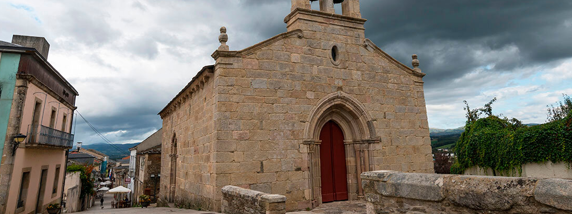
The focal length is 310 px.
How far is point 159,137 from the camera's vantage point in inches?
1071

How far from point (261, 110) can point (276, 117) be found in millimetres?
460

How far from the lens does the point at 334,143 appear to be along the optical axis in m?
9.52

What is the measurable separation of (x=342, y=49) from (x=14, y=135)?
9793mm

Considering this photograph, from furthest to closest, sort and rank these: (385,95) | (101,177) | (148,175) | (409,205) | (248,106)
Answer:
(101,177), (148,175), (385,95), (248,106), (409,205)

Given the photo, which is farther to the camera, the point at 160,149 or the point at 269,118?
the point at 160,149

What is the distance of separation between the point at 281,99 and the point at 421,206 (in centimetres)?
488

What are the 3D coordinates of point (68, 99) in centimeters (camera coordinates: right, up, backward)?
(-1033, 36, -1483)

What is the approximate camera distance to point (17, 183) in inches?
367

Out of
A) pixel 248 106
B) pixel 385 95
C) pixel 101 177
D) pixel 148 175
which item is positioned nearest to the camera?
pixel 248 106

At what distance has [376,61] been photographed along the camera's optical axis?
10131 millimetres

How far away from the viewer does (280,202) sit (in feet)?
18.2

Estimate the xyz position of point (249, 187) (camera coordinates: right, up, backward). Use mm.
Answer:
(-890, -1974, -7682)

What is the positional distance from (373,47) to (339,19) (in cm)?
148

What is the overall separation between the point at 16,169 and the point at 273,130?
7.73 m

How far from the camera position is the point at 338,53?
9.51m

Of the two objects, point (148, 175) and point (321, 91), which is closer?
point (321, 91)

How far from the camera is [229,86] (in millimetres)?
7856

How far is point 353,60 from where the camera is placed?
971 cm

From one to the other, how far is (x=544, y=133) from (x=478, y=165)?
10.1 ft

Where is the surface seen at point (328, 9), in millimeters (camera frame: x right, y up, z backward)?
(1317, 3018, -9755)

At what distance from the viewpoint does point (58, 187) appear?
47.1 ft

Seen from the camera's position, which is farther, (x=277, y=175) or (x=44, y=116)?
(x=44, y=116)
